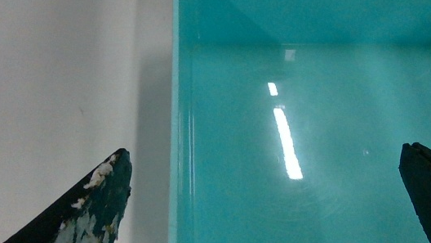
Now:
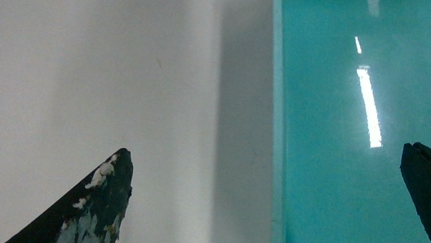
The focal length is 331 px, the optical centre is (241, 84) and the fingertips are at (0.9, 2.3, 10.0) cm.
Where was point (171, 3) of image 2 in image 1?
[92, 58]
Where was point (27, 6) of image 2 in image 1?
out of view
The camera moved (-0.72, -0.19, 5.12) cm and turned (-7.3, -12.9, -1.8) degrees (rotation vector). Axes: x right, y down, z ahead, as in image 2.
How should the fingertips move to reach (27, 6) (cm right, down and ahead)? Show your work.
In image 1: out of view, so can't triangulate
Estimated depth ≈ 27.1 cm
Right of the camera ≈ -17.7 cm
Down from the camera ≈ -6.4 cm
From the fingertips = (right, down, depth) − fingertips = (-17.7, -6.4, 27.1) − (0.9, 2.3, 10.0) = (-18.6, -8.7, 17.1) cm
Would the fingertips close on that exact spot? no
